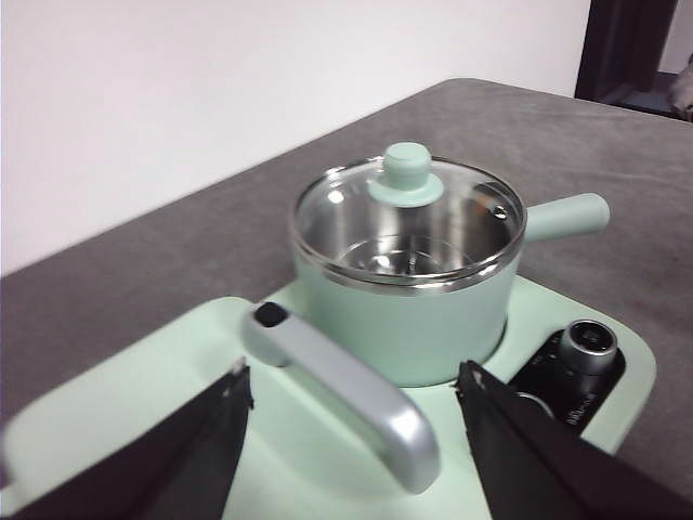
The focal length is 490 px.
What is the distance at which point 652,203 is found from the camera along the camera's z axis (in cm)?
58.7

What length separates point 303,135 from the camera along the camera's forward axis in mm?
780

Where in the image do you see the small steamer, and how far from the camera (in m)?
(403,309), 0.283 m

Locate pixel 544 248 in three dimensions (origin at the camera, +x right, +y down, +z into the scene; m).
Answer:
(0.203, -0.013, 0.530)

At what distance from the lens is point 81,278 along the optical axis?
0.534m

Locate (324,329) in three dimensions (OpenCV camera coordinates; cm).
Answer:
(-2.0, 4.6, 32.6)

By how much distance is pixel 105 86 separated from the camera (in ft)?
1.800

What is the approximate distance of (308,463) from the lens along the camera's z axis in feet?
0.827

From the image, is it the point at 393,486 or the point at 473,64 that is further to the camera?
the point at 473,64

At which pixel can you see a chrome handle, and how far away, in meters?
(341,391), 0.241 meters

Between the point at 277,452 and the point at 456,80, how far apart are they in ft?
2.926

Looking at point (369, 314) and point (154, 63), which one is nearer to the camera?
point (369, 314)

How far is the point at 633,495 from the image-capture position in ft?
0.223

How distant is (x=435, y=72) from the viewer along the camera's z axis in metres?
0.956

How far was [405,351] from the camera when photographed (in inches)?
12.07

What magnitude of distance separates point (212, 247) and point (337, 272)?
0.318 m

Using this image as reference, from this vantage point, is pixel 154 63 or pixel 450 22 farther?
pixel 450 22

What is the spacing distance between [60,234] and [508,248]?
0.520 metres

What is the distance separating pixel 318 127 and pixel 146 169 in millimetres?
287

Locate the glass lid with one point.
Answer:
(408, 222)
